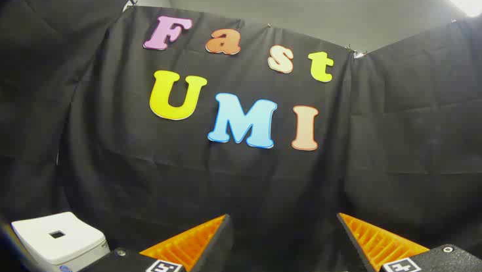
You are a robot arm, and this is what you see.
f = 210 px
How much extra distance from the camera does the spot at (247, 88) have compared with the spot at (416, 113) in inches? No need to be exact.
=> 20
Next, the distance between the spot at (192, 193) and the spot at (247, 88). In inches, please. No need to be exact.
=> 29
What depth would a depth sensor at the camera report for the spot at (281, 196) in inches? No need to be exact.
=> 44
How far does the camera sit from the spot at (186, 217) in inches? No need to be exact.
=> 40
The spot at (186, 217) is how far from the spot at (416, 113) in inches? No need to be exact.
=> 50
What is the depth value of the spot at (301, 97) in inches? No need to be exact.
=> 51
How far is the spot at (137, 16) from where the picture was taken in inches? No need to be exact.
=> 51
